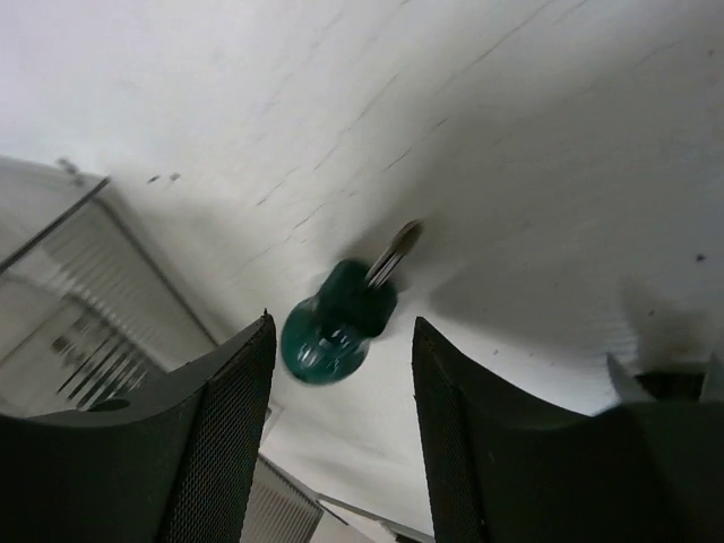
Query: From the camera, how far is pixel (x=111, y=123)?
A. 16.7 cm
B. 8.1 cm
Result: A
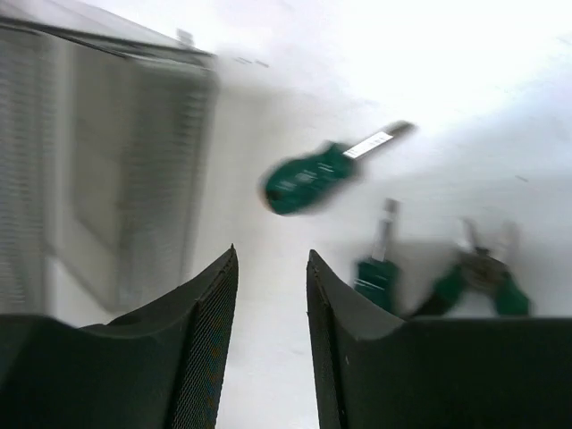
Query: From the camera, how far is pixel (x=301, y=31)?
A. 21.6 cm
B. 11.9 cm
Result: A
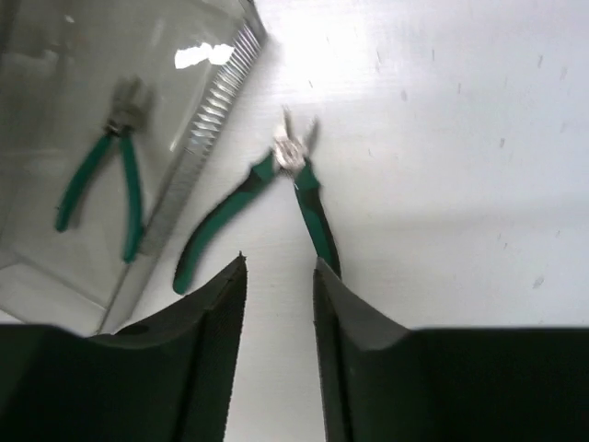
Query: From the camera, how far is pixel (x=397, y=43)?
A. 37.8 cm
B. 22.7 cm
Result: B
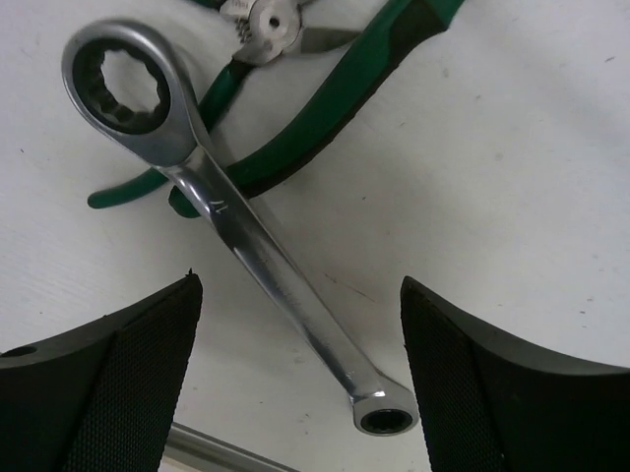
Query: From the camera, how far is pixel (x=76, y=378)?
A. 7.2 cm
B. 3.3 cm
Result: A
